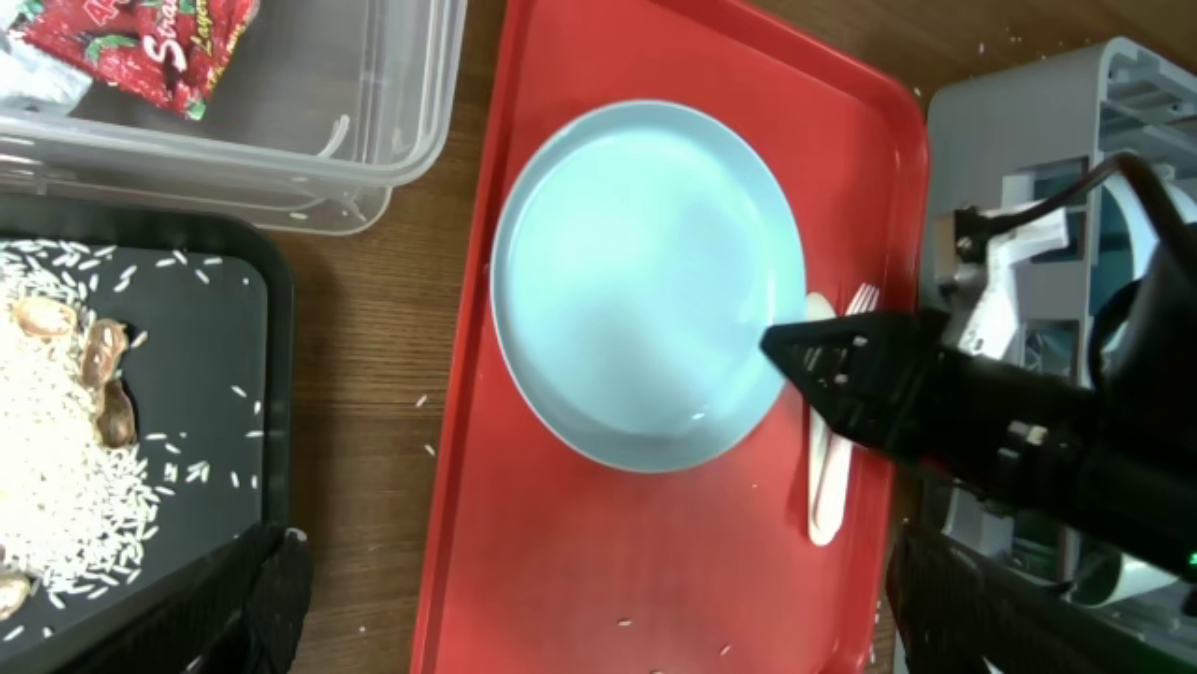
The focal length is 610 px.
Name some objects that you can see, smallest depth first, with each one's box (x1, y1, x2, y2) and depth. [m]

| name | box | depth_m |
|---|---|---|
| black tray | [0, 195, 294, 670] | 0.234 |
| clear plastic container | [0, 0, 466, 234] | 0.249 |
| red tray | [411, 0, 928, 674] | 0.301 |
| light blue plate | [490, 101, 806, 472] | 0.320 |
| white fork | [814, 285, 879, 539] | 0.377 |

